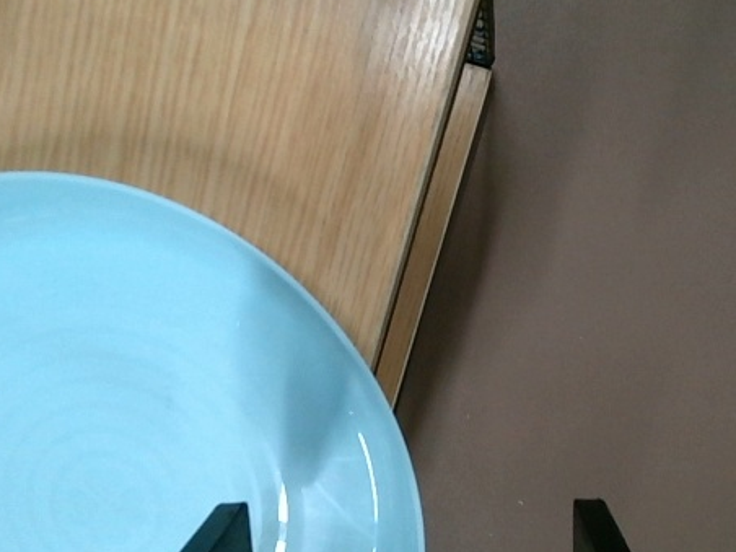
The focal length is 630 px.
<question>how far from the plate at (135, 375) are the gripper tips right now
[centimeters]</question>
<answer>8.1 centimetres</answer>
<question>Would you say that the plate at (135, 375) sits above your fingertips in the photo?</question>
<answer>yes</answer>
